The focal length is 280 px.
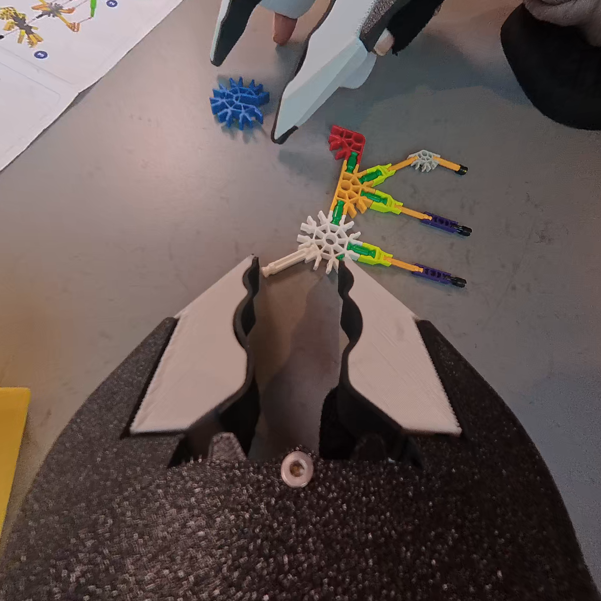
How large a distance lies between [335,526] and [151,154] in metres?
0.19

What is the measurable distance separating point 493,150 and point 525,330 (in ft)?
0.43

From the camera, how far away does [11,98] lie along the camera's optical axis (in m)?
0.16

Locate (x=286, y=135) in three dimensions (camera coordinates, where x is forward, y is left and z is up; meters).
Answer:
(0.168, 0.009, 0.101)

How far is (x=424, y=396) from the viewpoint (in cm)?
7.1

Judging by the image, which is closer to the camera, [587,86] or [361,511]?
[361,511]

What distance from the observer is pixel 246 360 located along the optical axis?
8.0 centimetres

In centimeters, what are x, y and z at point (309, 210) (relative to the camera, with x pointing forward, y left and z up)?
(17.0, -0.5, 5.6)

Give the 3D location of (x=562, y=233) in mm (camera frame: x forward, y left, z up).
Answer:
(193, -182, 47)

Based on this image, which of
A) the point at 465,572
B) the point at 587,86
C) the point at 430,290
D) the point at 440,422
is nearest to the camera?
the point at 465,572

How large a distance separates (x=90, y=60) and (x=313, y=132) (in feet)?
0.48

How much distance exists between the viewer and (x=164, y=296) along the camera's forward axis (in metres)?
0.15

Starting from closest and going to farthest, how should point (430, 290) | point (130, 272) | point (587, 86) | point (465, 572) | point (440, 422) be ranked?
point (465, 572), point (440, 422), point (130, 272), point (430, 290), point (587, 86)

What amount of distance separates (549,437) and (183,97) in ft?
0.97

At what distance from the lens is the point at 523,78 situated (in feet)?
0.71

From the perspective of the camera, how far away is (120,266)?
147 mm

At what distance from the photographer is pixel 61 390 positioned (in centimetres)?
13.1

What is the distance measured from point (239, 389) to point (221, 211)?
0.398ft

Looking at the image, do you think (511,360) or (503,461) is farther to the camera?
(511,360)

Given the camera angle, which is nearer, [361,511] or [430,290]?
[361,511]

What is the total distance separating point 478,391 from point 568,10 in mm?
295

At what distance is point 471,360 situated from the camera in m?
0.16

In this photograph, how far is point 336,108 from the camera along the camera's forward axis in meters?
0.19
